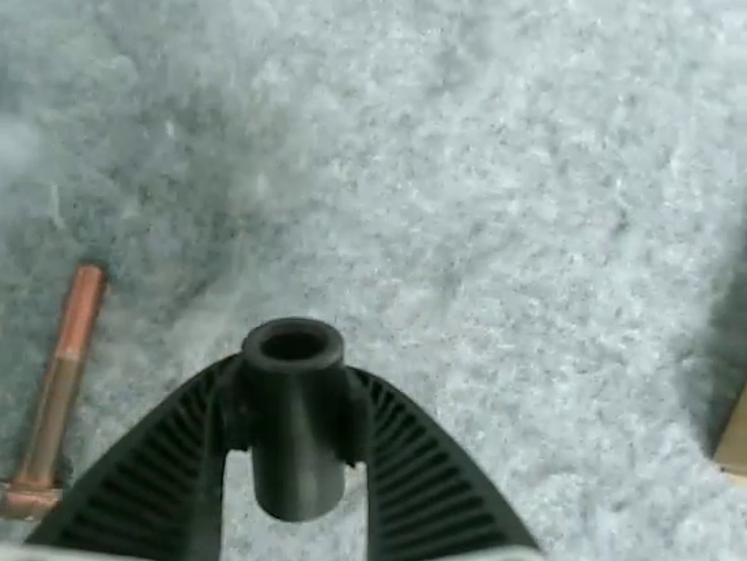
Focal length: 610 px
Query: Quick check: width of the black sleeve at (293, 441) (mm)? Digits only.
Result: 24
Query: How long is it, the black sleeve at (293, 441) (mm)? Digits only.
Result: 40
